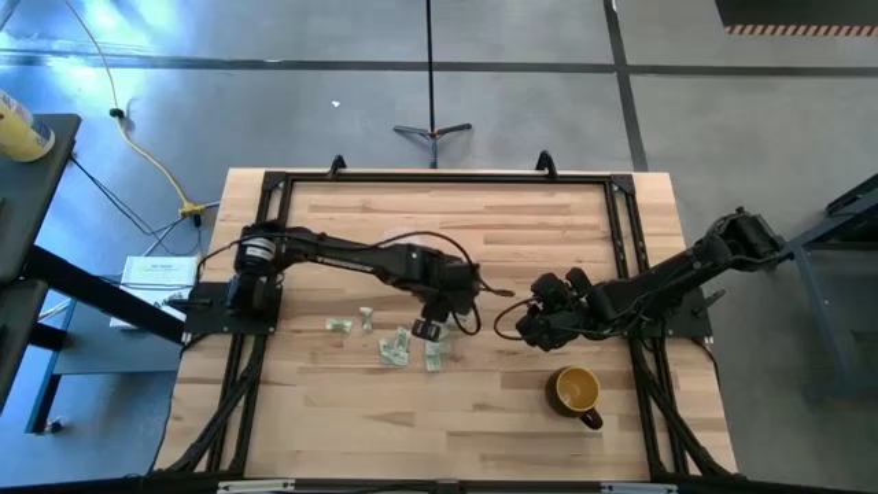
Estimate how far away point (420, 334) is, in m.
0.870
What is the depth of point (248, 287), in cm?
83.2
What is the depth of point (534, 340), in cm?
88.1
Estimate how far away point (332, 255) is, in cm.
69.0
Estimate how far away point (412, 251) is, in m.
0.743
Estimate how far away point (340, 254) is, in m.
0.697
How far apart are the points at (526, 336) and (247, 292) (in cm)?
56.1
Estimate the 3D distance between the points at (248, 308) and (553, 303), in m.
0.620
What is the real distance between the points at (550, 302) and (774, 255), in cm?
36.3
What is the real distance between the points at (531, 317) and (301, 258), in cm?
46.4
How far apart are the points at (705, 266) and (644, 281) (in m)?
0.091
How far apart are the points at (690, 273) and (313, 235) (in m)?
0.594
